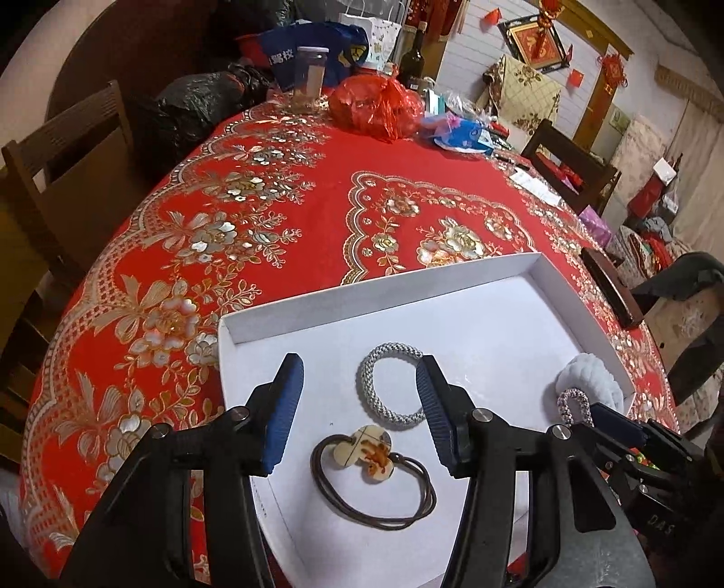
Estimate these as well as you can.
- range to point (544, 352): 0.225 m.
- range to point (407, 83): 0.653 m.
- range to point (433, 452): 0.156 m.
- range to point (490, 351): 0.215 m.
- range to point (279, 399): 0.090 m.
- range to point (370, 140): 0.485 m.
